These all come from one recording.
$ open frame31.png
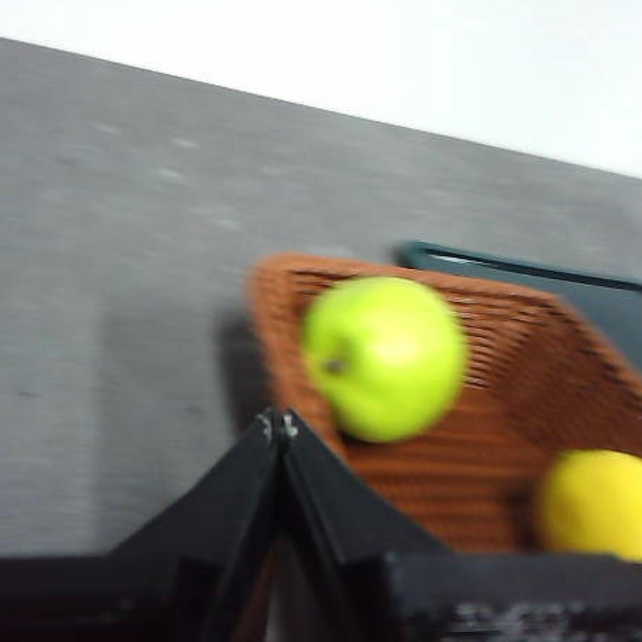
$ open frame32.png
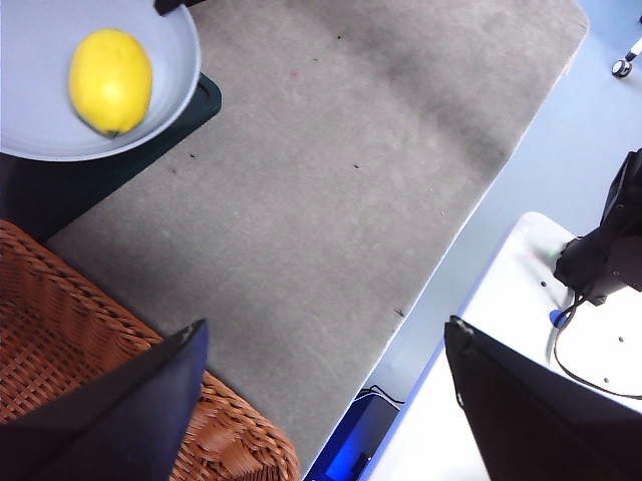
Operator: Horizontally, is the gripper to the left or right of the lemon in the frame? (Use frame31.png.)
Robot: Left
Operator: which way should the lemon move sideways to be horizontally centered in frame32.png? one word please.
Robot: Right
